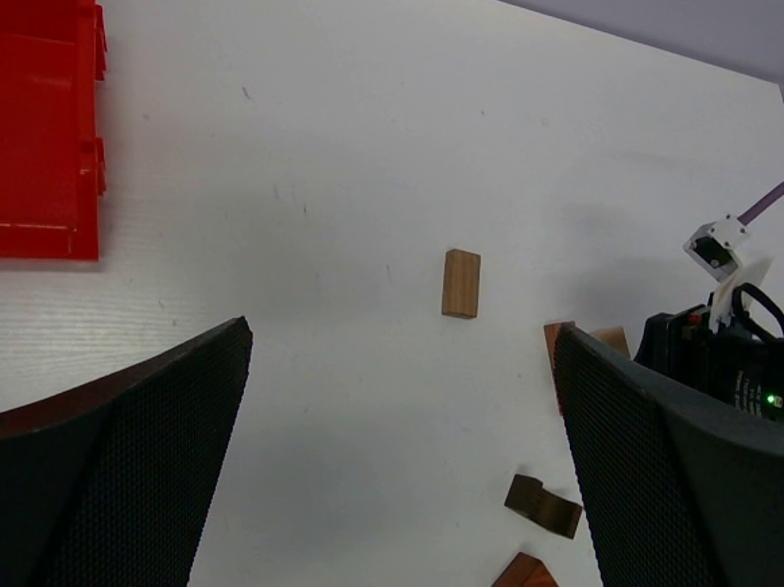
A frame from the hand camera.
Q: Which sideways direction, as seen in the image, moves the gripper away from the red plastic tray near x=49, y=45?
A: Right
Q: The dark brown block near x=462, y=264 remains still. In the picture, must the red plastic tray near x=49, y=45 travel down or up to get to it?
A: Down
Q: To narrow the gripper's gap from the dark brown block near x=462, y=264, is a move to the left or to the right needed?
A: Right
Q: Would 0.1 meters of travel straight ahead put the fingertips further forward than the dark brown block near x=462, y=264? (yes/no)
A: No
